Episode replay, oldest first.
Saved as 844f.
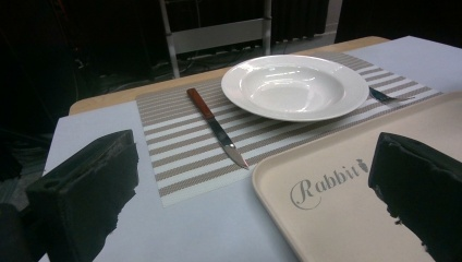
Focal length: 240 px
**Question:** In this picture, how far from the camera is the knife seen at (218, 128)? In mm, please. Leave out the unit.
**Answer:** 323

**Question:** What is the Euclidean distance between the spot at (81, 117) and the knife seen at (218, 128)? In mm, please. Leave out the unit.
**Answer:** 225

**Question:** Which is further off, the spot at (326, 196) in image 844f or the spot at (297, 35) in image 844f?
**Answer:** spot at (297, 35) in image 844f

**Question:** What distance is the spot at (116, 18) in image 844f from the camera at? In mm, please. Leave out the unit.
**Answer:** 1460

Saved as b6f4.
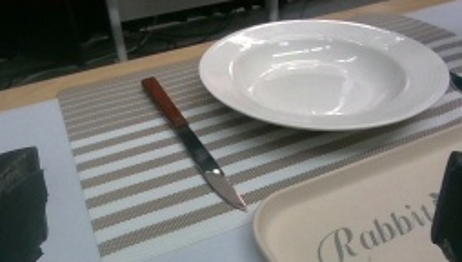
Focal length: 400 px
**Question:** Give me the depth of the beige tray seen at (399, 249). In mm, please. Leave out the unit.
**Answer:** 234

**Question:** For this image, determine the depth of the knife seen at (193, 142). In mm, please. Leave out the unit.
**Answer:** 322

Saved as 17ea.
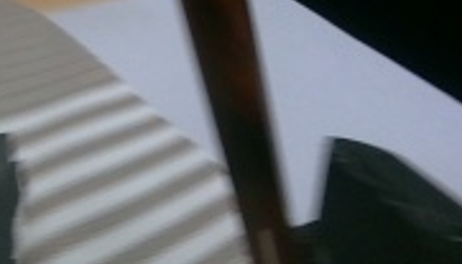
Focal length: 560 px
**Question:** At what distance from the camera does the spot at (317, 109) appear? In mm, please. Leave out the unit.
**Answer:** 397

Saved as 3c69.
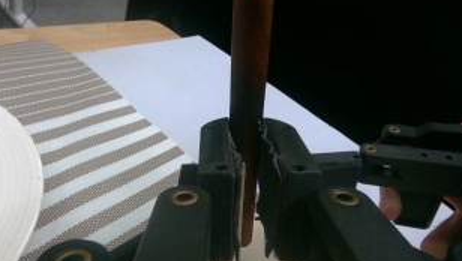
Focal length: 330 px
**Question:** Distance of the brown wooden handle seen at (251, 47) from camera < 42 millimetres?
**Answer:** No.

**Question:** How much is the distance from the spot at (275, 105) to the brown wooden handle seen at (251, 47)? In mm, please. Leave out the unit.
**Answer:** 352

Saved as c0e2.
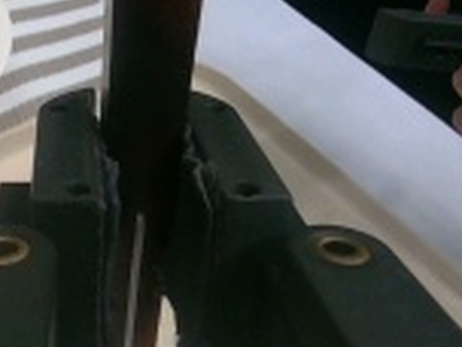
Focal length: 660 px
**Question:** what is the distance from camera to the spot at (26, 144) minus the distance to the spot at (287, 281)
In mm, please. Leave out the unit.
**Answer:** 239

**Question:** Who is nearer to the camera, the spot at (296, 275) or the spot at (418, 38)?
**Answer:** spot at (296, 275)

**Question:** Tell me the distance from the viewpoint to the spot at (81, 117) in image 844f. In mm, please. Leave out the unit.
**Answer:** 373

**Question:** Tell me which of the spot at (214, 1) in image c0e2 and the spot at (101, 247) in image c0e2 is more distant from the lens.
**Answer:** spot at (214, 1) in image c0e2

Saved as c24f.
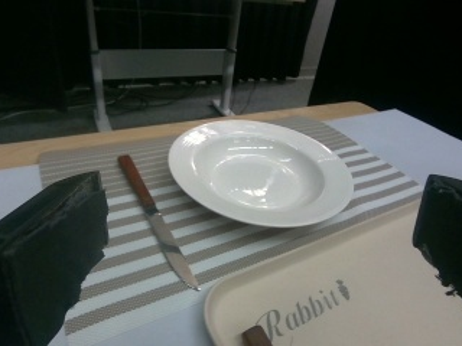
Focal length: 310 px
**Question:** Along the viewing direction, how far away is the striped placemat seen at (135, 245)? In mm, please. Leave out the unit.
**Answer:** 285

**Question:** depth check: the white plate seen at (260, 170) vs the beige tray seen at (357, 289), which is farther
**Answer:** white plate

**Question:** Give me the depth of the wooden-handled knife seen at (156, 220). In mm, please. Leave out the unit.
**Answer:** 310

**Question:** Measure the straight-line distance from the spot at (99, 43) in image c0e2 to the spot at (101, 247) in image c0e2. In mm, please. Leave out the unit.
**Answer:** 367

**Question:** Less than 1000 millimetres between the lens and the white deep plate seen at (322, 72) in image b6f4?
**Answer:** Yes.

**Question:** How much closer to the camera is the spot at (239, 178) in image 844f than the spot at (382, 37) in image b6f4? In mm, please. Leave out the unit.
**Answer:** 157

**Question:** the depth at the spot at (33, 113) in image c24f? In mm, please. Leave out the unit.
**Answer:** 1721

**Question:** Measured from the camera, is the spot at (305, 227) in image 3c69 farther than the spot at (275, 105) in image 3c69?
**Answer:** No.

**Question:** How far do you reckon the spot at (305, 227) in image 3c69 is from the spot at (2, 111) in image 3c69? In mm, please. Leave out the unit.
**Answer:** 217

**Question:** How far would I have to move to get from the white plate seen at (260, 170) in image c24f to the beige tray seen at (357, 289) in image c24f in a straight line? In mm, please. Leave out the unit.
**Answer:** 181

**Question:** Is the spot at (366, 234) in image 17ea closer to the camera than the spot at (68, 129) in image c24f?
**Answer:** Yes.

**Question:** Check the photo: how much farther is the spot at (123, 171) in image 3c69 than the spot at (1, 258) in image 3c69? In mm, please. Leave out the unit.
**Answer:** 112

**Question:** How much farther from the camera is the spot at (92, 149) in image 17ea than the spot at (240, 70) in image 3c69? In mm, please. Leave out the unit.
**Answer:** 188

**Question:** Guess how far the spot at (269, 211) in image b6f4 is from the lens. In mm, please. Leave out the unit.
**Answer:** 253

